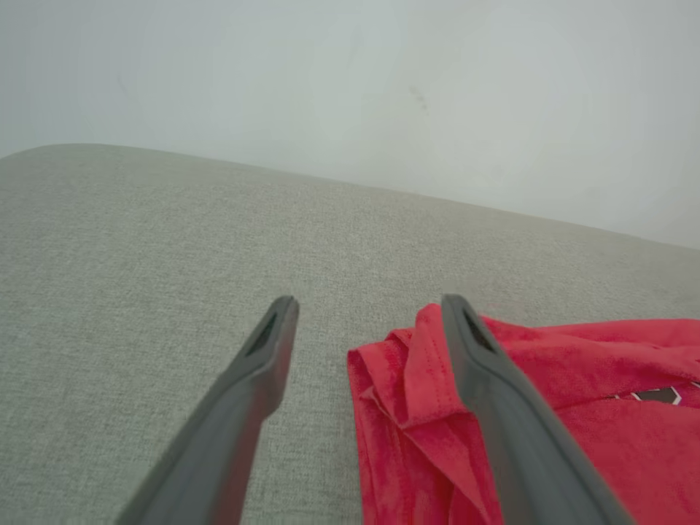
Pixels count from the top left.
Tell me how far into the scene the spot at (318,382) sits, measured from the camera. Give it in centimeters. About 18.6 centimeters.
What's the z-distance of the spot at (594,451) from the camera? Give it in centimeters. Maybe 17.7 centimeters.
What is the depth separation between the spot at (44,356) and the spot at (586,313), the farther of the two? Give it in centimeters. Something like 8.8 centimeters.
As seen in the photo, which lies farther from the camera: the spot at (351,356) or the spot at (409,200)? The spot at (409,200), it's more distant.
